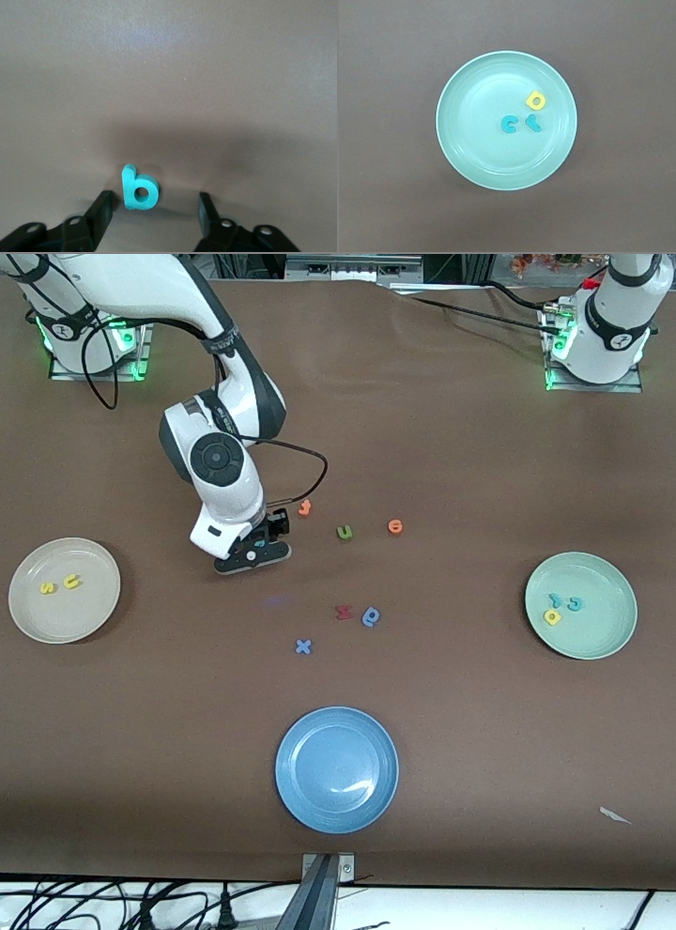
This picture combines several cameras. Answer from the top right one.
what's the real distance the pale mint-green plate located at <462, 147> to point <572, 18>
Roughly 23.9 cm.
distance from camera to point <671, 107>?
59.9 cm or so.
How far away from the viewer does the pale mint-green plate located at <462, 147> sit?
I'd estimate 57.8 cm.
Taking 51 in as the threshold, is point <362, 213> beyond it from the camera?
no
